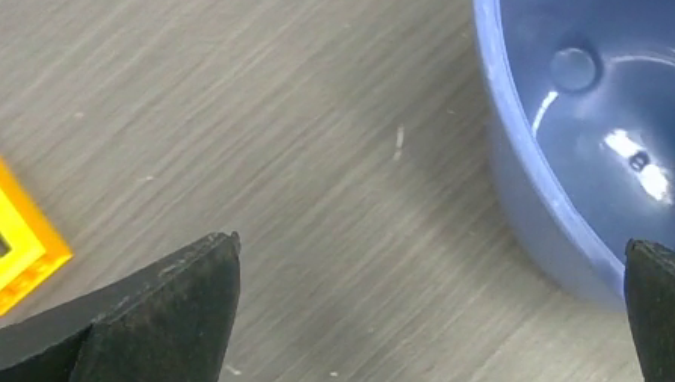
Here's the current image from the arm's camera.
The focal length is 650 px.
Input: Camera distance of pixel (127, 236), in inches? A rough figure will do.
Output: 19
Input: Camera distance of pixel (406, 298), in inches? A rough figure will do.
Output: 17
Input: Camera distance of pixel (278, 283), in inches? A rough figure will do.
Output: 18
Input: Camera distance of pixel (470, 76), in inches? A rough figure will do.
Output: 18
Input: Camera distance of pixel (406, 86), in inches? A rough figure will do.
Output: 18
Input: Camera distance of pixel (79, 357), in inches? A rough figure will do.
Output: 4
